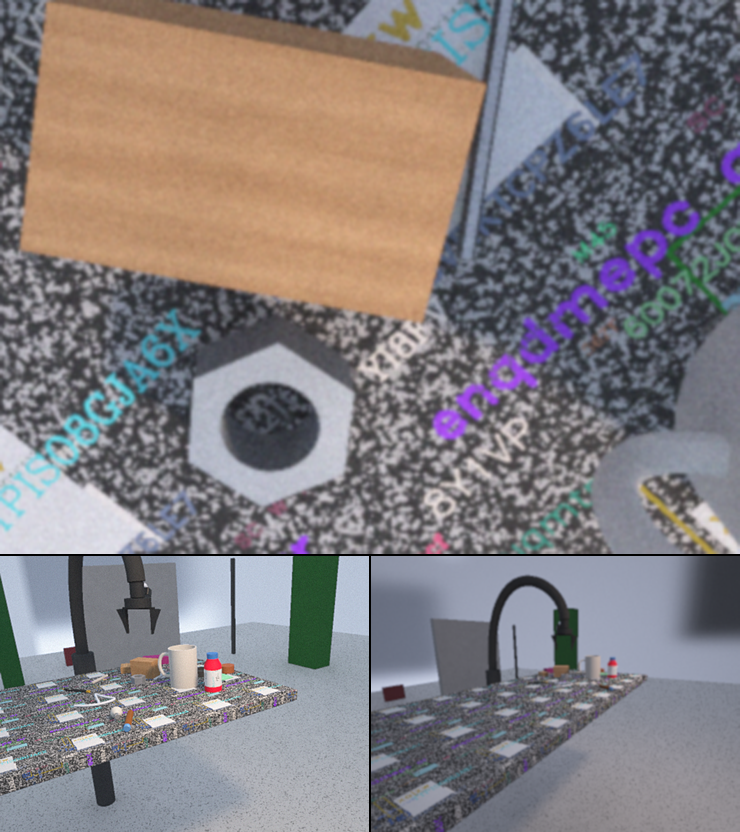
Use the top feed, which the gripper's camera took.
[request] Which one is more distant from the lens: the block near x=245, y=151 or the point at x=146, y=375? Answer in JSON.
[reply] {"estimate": "point at x=146, y=375"}
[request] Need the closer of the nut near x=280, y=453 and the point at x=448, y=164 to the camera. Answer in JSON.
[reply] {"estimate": "point at x=448, y=164"}
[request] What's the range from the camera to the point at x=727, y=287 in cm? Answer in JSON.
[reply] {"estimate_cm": 26.5}
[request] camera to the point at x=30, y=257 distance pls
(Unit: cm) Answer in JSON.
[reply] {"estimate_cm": 24.4}
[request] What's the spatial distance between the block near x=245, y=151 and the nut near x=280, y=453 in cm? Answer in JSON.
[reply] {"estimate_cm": 9.6}
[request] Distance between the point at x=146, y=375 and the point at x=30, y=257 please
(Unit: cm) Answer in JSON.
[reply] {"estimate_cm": 4.2}
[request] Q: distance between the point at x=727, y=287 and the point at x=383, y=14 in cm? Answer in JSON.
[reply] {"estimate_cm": 10.9}
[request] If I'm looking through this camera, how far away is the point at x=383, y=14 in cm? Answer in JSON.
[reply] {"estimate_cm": 23.5}
